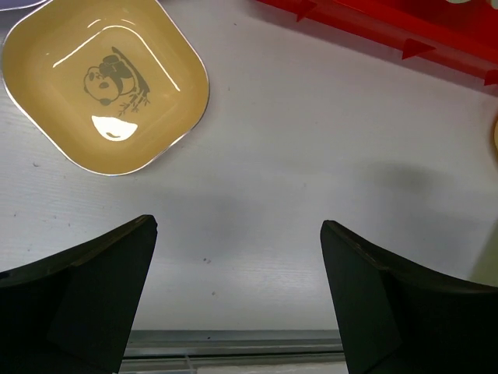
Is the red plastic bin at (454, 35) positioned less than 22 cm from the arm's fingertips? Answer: No
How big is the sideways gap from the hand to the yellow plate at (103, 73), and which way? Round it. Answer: Left by 13 cm
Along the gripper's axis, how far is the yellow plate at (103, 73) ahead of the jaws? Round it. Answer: 17 cm
